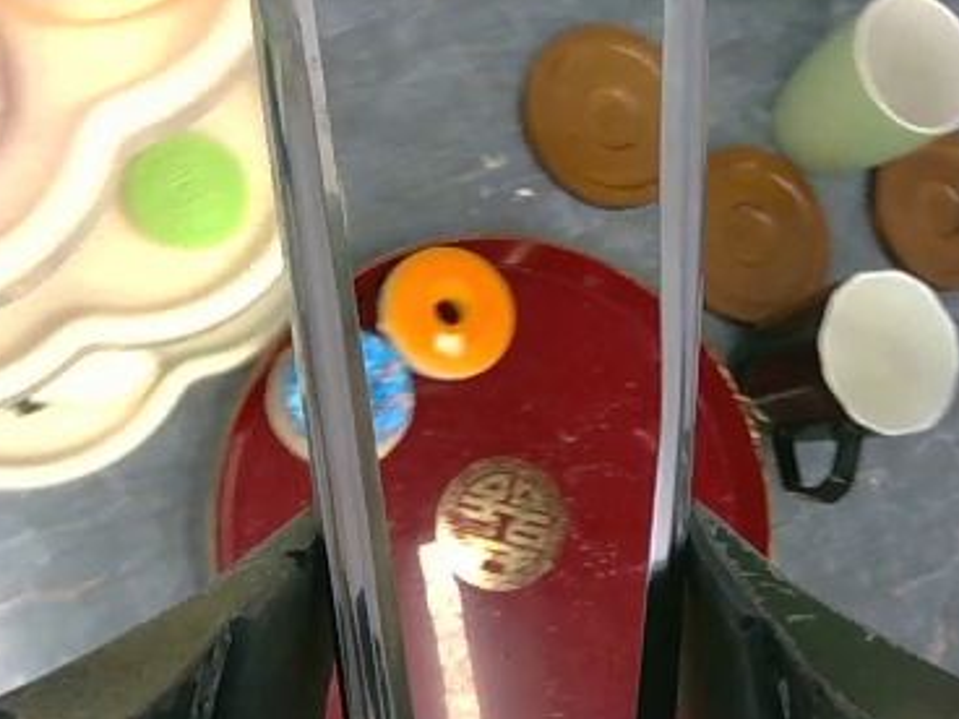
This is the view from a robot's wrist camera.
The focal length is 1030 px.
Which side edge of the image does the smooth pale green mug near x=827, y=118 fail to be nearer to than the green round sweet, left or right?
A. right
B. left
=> B
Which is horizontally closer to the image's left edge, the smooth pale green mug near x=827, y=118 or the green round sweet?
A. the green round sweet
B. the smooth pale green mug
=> A
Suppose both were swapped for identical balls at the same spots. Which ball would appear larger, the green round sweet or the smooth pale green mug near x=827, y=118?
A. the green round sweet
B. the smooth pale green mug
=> A
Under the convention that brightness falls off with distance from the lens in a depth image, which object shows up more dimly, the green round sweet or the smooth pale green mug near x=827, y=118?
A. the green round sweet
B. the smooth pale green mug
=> B
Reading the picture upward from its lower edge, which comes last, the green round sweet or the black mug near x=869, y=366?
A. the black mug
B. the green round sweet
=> B
